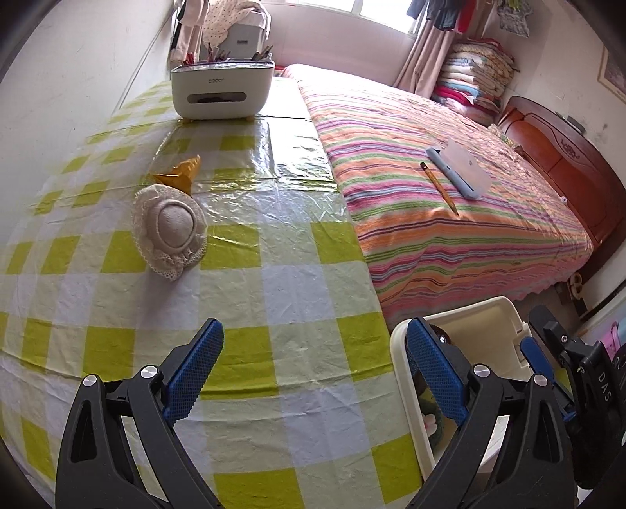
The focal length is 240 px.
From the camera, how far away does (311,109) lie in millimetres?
584

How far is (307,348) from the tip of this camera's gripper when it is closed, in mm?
59

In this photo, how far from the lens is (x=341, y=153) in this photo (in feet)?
1.371

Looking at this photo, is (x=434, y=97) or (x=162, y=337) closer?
(x=162, y=337)

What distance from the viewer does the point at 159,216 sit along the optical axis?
0.169m

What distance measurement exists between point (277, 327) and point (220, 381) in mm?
63

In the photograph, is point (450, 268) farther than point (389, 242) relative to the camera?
Yes

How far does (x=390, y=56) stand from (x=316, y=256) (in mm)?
2929

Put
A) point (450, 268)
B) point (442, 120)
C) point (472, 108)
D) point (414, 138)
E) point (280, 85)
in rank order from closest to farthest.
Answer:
point (450, 268) → point (414, 138) → point (280, 85) → point (442, 120) → point (472, 108)

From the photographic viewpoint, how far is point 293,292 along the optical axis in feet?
0.677

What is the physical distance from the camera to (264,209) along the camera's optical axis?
264 mm

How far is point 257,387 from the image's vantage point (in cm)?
15.1

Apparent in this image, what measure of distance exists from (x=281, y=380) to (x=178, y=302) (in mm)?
105

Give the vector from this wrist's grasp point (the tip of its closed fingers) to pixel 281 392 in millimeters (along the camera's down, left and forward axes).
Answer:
(61, 23, 22)

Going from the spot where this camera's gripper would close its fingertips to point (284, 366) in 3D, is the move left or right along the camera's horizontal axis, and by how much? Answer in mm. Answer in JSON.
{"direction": "left", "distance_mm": 22}

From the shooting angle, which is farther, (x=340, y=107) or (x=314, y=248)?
(x=340, y=107)

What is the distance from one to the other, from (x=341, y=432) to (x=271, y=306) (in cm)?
11.6

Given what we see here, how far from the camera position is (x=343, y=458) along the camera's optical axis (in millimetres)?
126

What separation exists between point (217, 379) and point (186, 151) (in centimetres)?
33.3

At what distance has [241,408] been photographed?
13.8 centimetres

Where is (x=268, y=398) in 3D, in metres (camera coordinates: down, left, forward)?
(0.100, 0.032, 0.147)

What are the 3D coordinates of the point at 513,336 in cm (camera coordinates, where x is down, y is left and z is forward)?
(10.8, -27.4, 23.4)

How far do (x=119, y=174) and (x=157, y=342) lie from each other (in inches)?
10.92

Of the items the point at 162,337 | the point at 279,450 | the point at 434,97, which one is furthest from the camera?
the point at 434,97

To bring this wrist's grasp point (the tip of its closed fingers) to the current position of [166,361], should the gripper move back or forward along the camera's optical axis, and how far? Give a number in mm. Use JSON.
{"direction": "back", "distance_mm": 57}

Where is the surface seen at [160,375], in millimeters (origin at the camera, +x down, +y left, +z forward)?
(41, 54, 64)

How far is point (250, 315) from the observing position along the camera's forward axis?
0.185 meters
